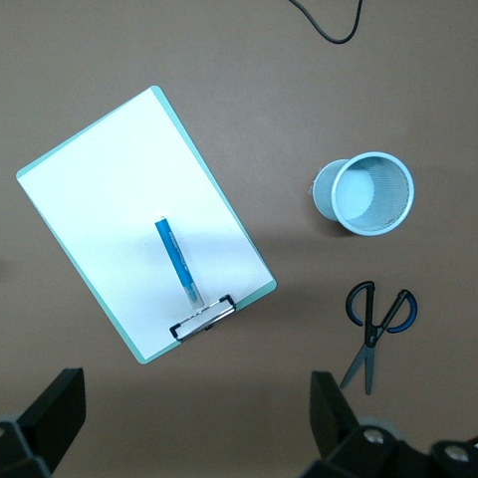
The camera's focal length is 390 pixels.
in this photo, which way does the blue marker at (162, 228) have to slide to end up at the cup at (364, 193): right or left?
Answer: right
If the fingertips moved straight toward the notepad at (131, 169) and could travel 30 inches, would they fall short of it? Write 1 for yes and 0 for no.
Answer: 0
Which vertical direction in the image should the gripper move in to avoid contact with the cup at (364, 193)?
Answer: down
